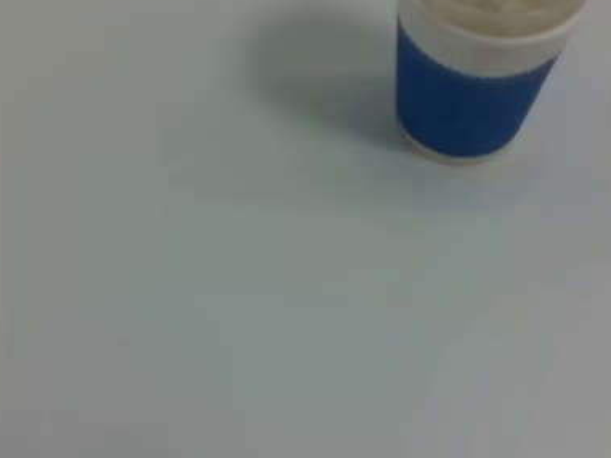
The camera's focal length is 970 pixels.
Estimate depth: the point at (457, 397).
About 14.1 inches.
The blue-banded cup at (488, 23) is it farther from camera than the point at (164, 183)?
no
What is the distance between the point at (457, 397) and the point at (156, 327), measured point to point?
Straight line: 4.6 inches.
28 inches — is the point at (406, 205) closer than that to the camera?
yes
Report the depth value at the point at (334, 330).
It's roughly 14.7 inches from the lens.
